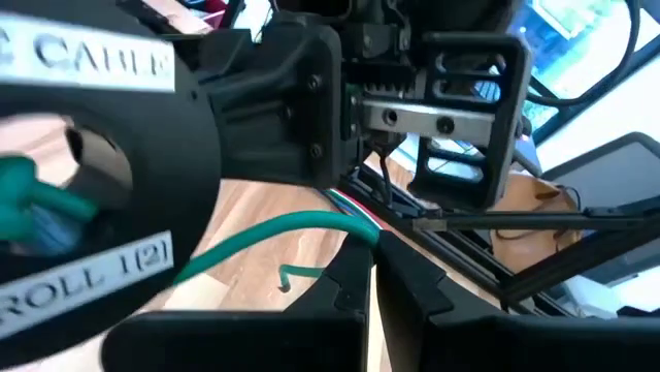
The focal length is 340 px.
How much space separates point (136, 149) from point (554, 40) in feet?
12.759

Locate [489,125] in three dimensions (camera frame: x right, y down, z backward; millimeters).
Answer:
(49, -20, -104)

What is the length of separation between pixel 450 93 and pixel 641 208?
1.540 feet

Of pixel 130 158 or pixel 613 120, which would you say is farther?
pixel 613 120

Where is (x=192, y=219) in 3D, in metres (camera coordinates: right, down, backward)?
(-0.035, 0.008, -0.082)

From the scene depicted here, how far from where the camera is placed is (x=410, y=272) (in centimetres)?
7.3

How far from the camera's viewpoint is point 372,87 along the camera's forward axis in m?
0.130

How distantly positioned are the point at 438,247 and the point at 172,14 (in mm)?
553

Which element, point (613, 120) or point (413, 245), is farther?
point (613, 120)

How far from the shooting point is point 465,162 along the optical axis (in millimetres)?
117

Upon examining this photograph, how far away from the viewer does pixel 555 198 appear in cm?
124.5

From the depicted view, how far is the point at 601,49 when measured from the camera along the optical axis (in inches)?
113.22

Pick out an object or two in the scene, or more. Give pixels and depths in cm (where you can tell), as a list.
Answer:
- thin green cord (269,233)
- dark reel (94,186): 7.1 cm
- table (259,202): 40.1 cm

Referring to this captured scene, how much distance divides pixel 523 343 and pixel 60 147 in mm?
388

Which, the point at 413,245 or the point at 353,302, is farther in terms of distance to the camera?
the point at 413,245

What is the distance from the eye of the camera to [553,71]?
3.135 meters

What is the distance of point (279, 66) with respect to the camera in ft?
0.371

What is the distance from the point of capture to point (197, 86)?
0.254ft
